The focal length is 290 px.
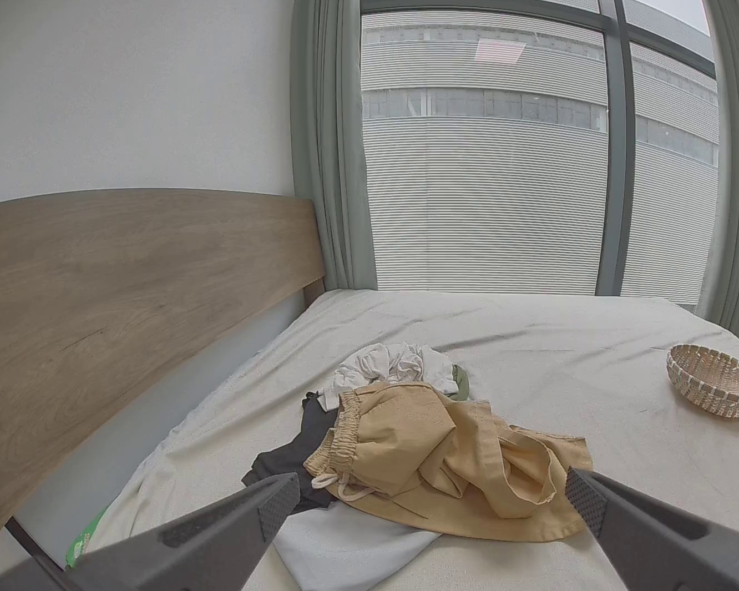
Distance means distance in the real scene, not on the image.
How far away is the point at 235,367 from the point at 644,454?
100.7cm

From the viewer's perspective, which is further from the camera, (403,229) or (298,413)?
(403,229)

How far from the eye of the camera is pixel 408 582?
226 millimetres

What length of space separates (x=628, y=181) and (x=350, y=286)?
5.234ft

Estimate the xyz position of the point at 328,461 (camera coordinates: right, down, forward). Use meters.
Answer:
(-0.060, 0.211, 0.337)

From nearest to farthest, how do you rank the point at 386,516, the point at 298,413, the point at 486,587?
the point at 486,587, the point at 386,516, the point at 298,413

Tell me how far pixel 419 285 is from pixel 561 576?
1.42 metres

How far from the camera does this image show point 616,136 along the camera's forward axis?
111.0 cm

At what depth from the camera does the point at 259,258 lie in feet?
3.20

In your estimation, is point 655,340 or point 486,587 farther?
point 655,340

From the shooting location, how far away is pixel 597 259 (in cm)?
133.3

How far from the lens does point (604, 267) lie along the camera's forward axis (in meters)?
1.31

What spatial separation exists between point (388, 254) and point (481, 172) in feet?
2.12

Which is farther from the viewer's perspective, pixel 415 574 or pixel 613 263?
pixel 613 263

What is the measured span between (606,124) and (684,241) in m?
0.84

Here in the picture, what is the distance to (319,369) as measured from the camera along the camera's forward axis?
0.73 metres

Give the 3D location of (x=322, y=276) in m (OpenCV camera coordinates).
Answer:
(-0.246, -0.101, 1.532)

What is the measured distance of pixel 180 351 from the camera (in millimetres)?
607

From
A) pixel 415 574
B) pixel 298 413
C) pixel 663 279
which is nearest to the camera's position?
pixel 415 574

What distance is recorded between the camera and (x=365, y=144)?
144.5cm

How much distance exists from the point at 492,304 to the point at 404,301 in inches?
15.22

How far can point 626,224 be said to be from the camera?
1.15 metres

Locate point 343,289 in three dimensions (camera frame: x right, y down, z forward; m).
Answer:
(-0.135, -0.030, 1.499)
